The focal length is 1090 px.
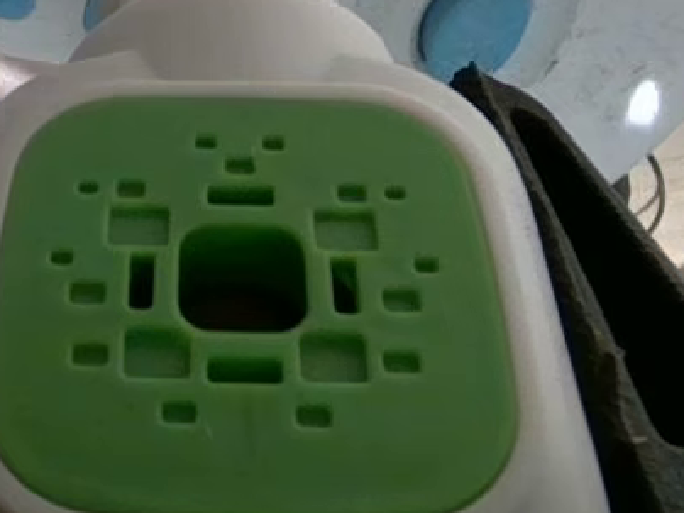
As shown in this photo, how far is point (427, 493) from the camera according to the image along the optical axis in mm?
75

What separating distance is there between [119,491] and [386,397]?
1.9 centimetres

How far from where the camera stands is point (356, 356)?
8.1 centimetres

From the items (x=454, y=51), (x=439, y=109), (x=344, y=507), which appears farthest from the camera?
(x=454, y=51)

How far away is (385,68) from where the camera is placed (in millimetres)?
100

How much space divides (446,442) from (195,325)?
22 mm

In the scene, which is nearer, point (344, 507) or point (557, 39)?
point (344, 507)

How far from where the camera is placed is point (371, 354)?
0.080 m

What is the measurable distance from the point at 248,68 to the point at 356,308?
0.094 ft

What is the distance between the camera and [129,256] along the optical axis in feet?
0.266

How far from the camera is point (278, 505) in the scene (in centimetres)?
7.3

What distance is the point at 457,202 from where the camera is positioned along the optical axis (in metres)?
0.088

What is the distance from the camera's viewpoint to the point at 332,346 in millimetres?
81

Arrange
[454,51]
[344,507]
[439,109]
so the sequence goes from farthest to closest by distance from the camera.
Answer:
1. [454,51]
2. [439,109]
3. [344,507]

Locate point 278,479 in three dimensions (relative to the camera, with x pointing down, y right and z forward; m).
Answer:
(0.014, -0.004, 0.074)

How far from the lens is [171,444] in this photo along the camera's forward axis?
7.4cm

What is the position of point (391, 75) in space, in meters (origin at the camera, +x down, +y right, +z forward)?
(-0.016, 0.004, 0.099)

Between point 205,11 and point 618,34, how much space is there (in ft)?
0.253

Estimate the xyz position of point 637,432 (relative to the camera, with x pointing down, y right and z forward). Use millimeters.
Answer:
(12, 20, 84)

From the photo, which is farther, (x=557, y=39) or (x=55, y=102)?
(x=557, y=39)

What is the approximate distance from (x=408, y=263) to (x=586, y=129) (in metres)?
0.095

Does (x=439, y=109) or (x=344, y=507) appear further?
(x=439, y=109)

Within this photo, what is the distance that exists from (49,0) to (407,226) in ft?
0.276
